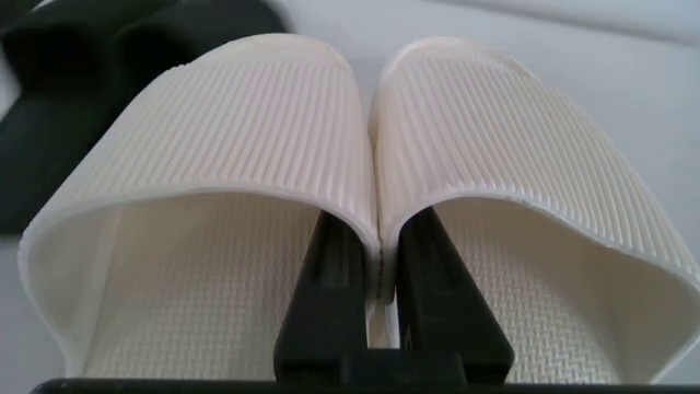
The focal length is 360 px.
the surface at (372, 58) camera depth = 295 mm
